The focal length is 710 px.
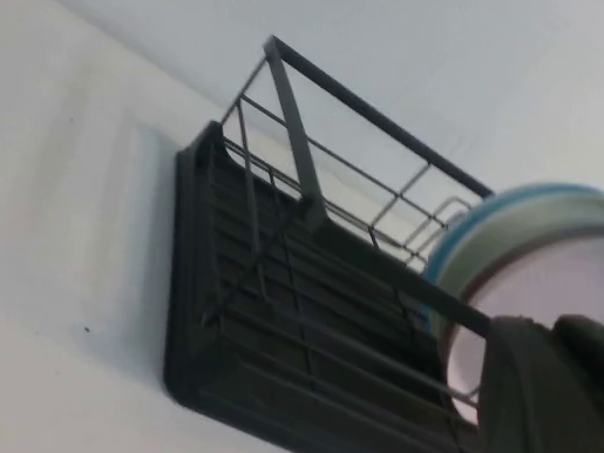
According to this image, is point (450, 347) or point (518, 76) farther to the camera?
point (518, 76)

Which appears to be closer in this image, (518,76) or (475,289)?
(475,289)

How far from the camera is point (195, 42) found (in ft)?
2.573

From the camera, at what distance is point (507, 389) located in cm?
10.3

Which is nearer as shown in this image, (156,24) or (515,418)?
(515,418)

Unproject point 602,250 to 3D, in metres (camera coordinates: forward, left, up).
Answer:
(0.494, -0.202, -0.016)

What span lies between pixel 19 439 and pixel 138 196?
0.267 meters

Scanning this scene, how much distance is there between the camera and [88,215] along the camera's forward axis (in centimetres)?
48.7

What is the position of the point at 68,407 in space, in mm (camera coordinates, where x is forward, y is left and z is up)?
(344, 113, -88)

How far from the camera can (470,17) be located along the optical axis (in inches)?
31.24

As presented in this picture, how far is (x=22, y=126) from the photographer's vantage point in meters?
0.527

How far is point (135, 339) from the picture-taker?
1.358ft

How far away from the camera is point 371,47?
2.634 ft

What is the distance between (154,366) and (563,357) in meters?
0.335

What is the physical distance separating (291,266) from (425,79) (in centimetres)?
36.8

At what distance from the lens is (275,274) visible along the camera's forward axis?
53.8cm

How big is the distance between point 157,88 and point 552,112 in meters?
0.468

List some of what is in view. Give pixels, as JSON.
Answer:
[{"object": "rack", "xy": [290, 329]}]
